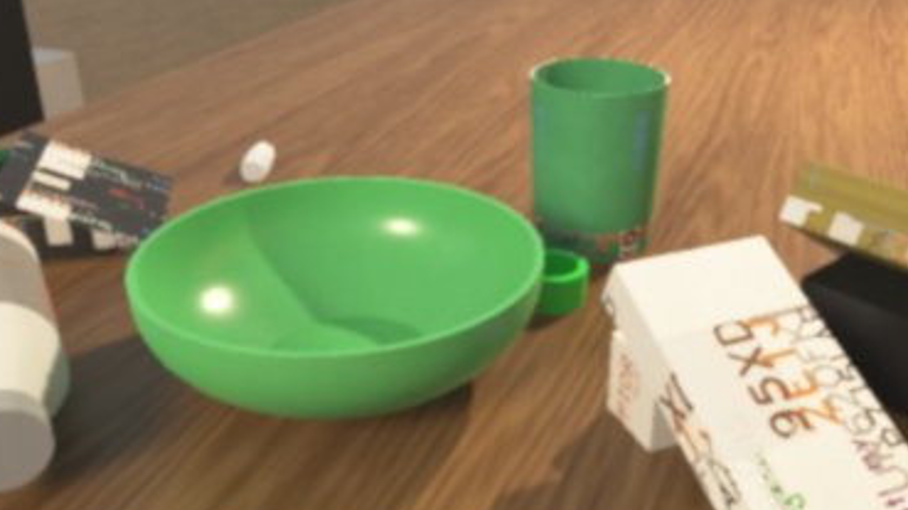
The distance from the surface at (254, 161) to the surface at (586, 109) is 229 mm.
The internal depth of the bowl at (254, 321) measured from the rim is 50 mm.
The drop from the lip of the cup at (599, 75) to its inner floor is 83 mm.
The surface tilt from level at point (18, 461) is 90°.
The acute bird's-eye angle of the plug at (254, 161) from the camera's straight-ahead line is 1°.
